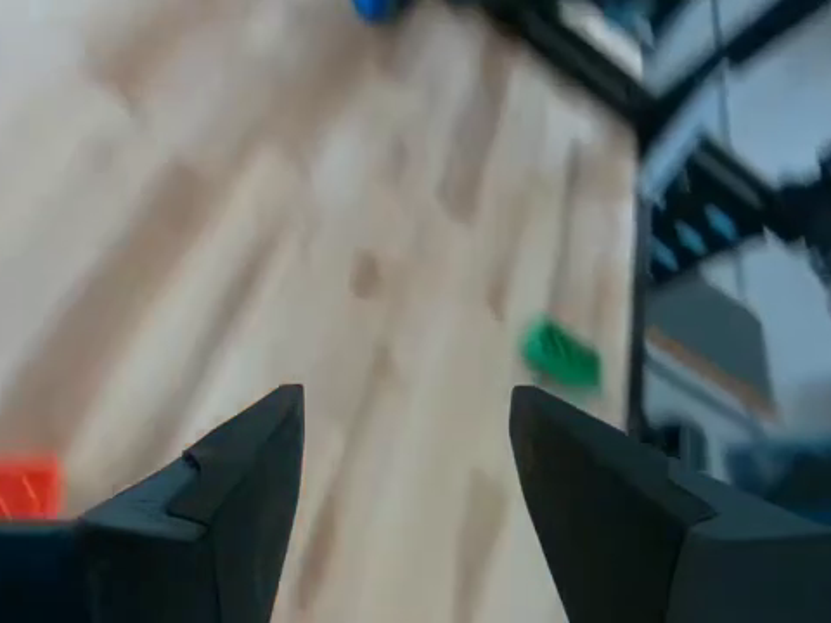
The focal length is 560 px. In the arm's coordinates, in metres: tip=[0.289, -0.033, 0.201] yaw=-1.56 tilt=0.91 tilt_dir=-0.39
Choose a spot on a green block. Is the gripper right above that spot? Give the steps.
Green block: at (560, 357)
Spot straight below the gripper: (193, 527)
Error right in the image ≈ 0.250 m
Error up in the image ≈ 0.132 m
Image right, in the arm's axes = (cos(yaw), sin(yaw)) = (cos(-1.56), sin(-1.56)) = (0.011, -1.000)
Image up, in the arm's axes = (-sin(yaw), cos(yaw)) = (1.000, 0.011)
Move = error right × image right + error up × image up = 0.250 × (0.011, -1.000) + 0.132 × (1.000, 0.011) = (0.135, -0.249) m
Target = tip + move = (0.289, -0.033) + (0.135, -0.249) = (0.424, -0.282) m
Distance to move = √(0.135² + (-0.249)²) = 0.283 m
Lined up (within 0.02 m)? 0.283 ≥ 0.02, so no
